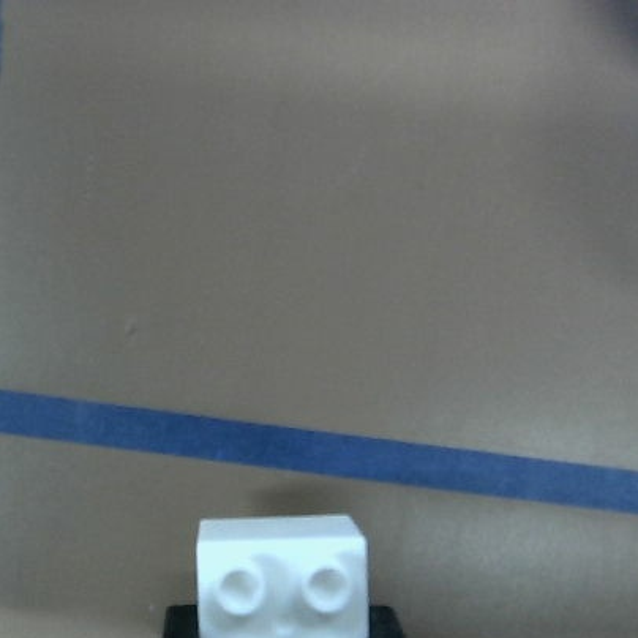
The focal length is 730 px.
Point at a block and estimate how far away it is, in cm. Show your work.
Pixel: (283, 599)
Endpoints: (200, 614), (367, 608)
Size in pixels = √((367 − 200)² + (614 − 608)²) = 167 px
Physical size ≈ 3.1 cm
Distance from the camera = focal length × physical size / size in pixels = 730 × 3.1 / 167 = 13.6 cm
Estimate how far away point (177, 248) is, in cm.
16.6
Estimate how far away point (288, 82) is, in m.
0.163
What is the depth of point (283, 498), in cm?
17.0
